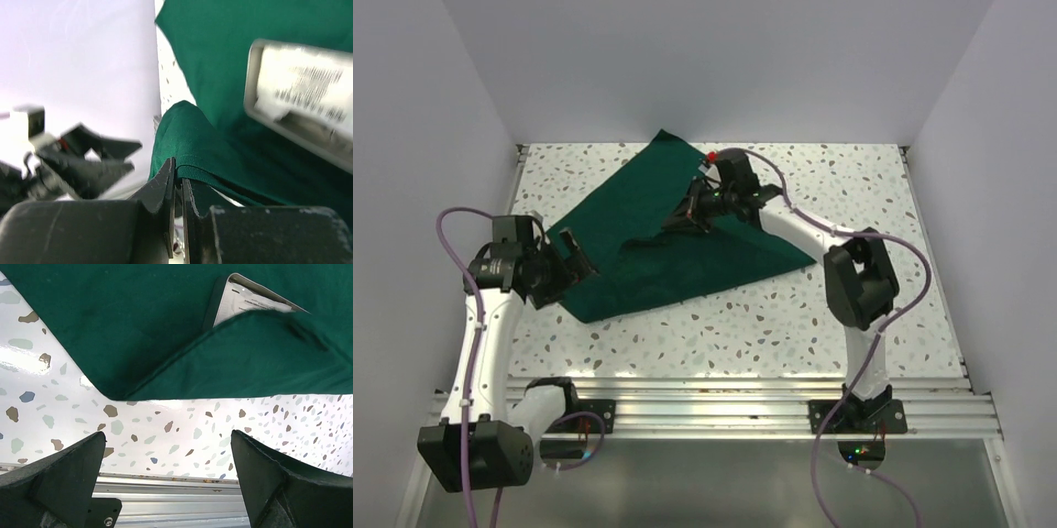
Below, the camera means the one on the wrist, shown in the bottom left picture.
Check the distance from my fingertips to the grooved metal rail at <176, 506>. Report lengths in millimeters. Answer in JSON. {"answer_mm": 321}
